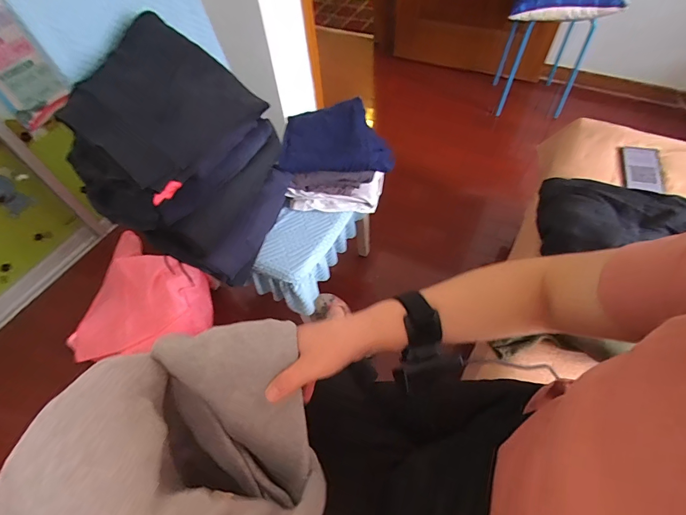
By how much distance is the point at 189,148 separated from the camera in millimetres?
617

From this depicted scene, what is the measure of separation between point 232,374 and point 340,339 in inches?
4.35

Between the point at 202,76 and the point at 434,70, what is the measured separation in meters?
1.238

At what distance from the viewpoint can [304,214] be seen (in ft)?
3.015

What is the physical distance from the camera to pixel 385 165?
2.834 ft

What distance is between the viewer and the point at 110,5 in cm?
66.8

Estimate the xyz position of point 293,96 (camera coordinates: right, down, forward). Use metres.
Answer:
(-0.222, -0.726, 1.632)

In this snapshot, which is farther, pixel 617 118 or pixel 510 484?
pixel 617 118

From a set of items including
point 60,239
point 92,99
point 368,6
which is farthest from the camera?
point 368,6

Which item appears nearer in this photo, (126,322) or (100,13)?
(100,13)

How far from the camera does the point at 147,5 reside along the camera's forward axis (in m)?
0.703

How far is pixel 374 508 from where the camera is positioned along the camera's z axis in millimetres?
438

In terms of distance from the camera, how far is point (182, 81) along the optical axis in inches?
24.73

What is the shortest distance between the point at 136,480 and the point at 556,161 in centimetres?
114.5

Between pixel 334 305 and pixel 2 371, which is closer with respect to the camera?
pixel 334 305

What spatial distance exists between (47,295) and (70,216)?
32.7 centimetres

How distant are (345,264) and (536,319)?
44.51 inches

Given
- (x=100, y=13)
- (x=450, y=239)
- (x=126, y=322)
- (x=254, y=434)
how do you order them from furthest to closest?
(x=450, y=239) → (x=126, y=322) → (x=100, y=13) → (x=254, y=434)

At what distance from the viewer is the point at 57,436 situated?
25.9 centimetres

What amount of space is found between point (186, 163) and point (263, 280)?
1.360ft

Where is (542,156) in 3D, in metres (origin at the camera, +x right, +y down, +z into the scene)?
(0.576, -0.292, 1.040)

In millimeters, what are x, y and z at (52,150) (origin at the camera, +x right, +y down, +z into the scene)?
(-959, -352, 1188)

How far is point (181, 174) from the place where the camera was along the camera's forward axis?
2.023 feet
